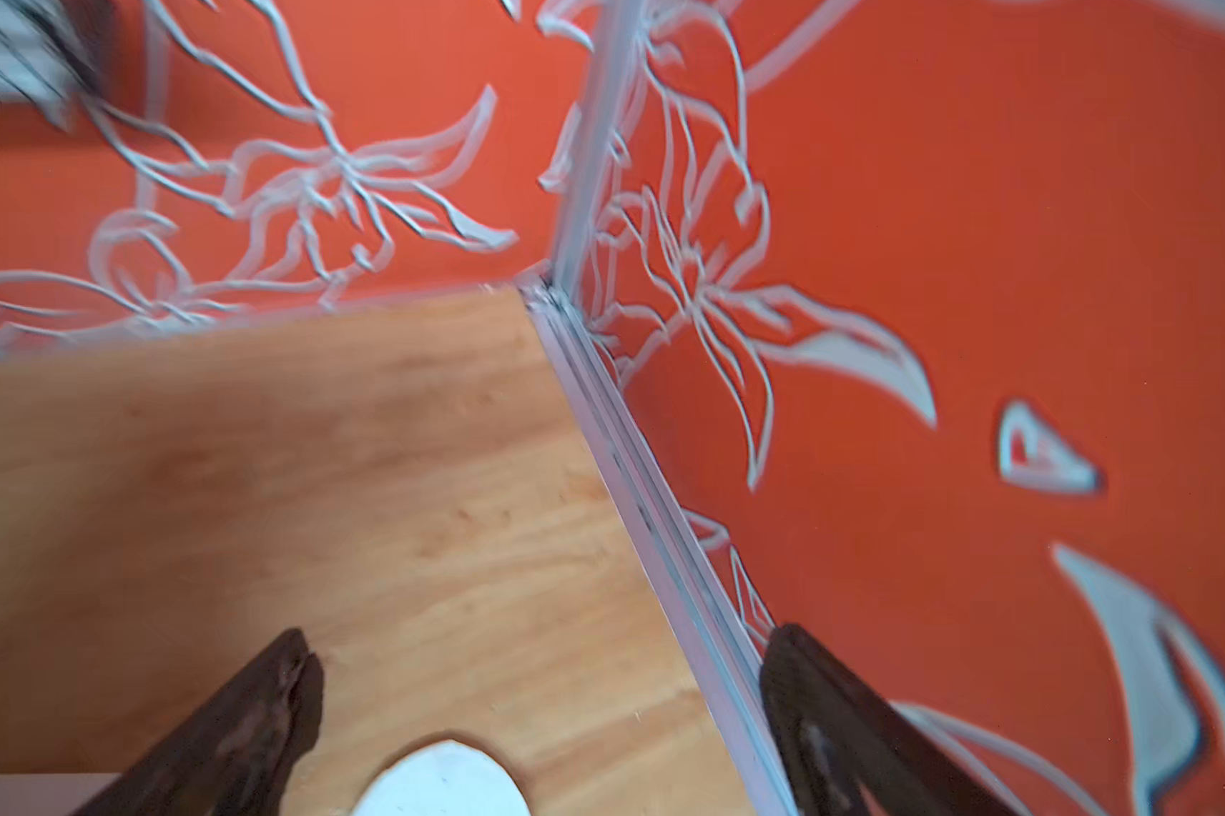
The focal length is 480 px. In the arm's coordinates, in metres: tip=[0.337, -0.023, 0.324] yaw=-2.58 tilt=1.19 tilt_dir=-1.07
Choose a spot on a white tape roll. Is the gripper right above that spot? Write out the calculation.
White tape roll: pixel (444, 781)
Where the gripper would land: (482, 778)
Error right in the picture ≈ -0.024 m
Error up in the picture ≈ -0.001 m
Picture right, in the arm's axes = (cos(yaw), sin(yaw)) = (cos(-2.58), sin(-2.58)) = (-0.846, -0.533)
Picture up, in the arm's axes = (-sin(yaw), cos(yaw)) = (0.533, -0.846)
Move = error right × picture right + error up × picture up = -0.024 × (-0.846, -0.533) + (-0.001) × (0.533, -0.846) = (0.020, 0.014) m
Goal = tip + move = (0.337, -0.023) + (0.020, 0.014) = (0.357, -0.009) m
Length of the move = √(0.020² + 0.014²) = 0.024 m
Lined up (within 0.02 m)? 0.024 ≥ 0.02, so no
